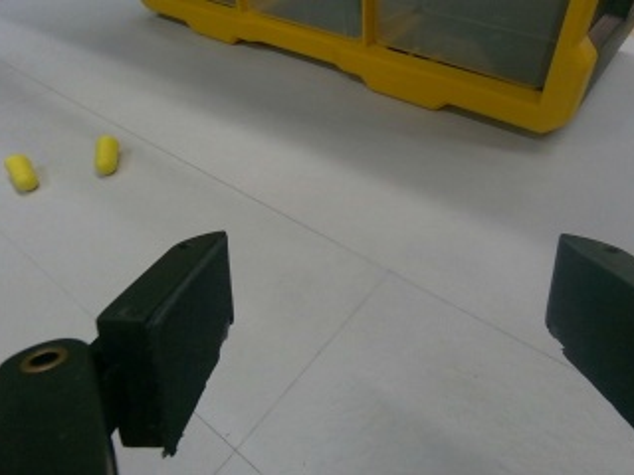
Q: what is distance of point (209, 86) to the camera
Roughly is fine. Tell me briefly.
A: 32 centimeters, roughly.
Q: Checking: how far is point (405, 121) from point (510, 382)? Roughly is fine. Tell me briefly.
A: Around 17 centimeters, point to point.
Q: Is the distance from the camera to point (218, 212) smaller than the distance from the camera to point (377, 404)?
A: nope
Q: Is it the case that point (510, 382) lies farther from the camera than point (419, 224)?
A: nope
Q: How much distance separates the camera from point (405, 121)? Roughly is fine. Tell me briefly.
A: Depth: 27 centimeters.
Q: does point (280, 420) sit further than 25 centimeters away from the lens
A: nope
